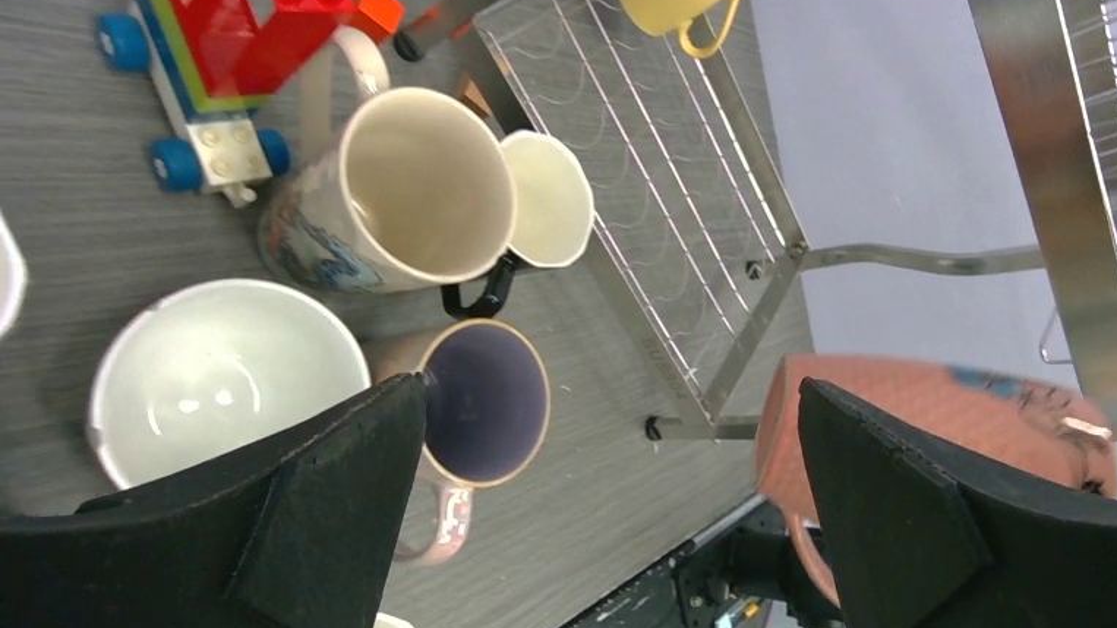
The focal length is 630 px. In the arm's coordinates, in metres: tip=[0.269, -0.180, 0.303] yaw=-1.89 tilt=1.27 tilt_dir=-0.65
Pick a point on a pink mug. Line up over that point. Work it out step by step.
Pink mug: at (1024, 422)
Spot straight below the gripper: (227, 433)
Offset right in the image: about 0.138 m
Offset up in the image: about -0.004 m
Image right, in the arm's axes = (cos(yaw), sin(yaw)) = (cos(-1.89), sin(-1.89)) = (-0.314, -0.949)
Image up, in the arm's axes = (-sin(yaw), cos(yaw)) = (0.949, -0.314)
Move = offset right * image right + offset up * image up = 0.138 * (-0.314, -0.949) + (-0.004) * (0.949, -0.314) = (-0.047, -0.130) m
New position = tip + move = (0.269, -0.180) + (-0.047, -0.130) = (0.222, -0.310) m
Distance to move = sqrt((-0.047)^2 + (-0.130)^2) = 0.138 m
Lined up before the move (within 0.02 m)? 0.138 >= 0.02, so no
